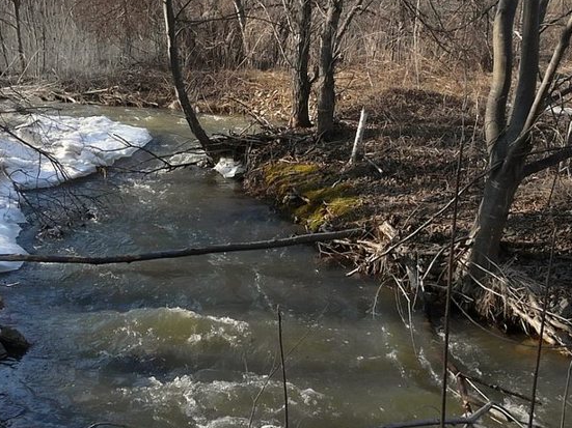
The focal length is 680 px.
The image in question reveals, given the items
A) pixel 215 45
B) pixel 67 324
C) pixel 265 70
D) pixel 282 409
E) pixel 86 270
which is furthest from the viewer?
pixel 265 70

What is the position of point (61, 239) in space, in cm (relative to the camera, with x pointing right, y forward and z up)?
(-283, 865, -32)

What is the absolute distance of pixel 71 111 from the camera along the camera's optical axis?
15874 mm

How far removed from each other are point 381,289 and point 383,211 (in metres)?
1.32

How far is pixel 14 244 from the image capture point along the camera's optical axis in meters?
8.22

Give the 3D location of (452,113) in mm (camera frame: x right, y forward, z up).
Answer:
(2919, 11753, 1772)

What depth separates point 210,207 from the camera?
9843 mm

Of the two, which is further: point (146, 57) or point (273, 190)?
point (146, 57)

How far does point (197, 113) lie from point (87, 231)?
741cm

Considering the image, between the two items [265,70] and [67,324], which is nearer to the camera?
[67,324]

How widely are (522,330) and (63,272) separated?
4980 mm

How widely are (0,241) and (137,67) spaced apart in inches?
453

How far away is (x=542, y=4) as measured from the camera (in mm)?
6215

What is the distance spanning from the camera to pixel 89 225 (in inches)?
360

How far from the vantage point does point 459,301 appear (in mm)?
7045

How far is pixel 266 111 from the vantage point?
15.0 meters

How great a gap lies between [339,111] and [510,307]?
22.3 ft

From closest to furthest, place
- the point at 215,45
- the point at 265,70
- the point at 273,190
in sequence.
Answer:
1. the point at 273,190
2. the point at 215,45
3. the point at 265,70

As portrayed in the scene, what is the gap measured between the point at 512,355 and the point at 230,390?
8.52ft

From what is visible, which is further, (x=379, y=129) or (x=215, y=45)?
(x=215, y=45)

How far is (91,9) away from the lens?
19.0m

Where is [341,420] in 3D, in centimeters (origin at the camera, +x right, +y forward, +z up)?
(43, 532, -158)

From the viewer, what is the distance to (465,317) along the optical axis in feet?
22.9
